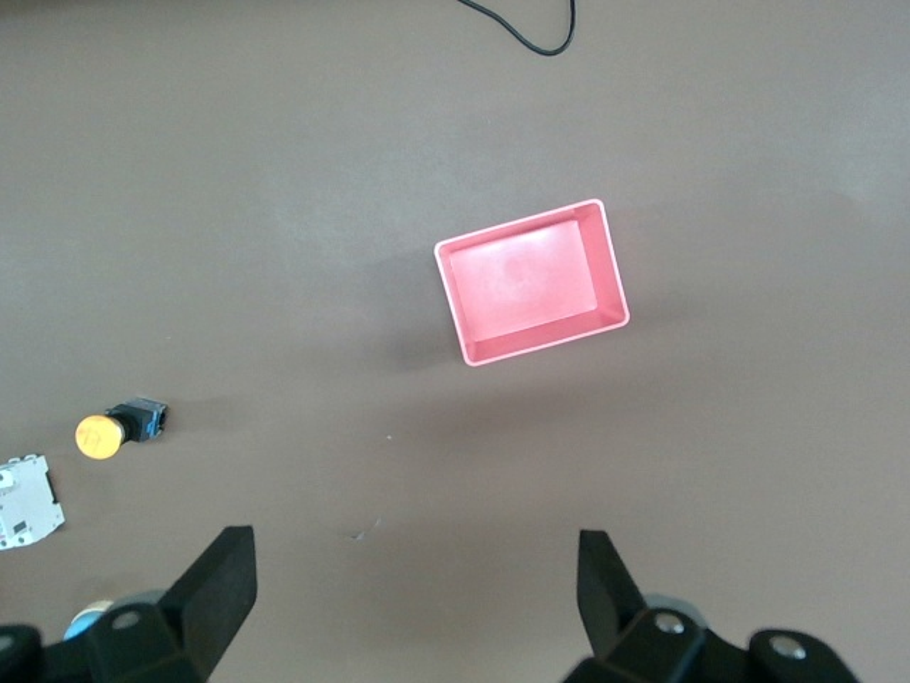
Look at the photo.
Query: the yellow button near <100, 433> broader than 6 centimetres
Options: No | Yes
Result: No
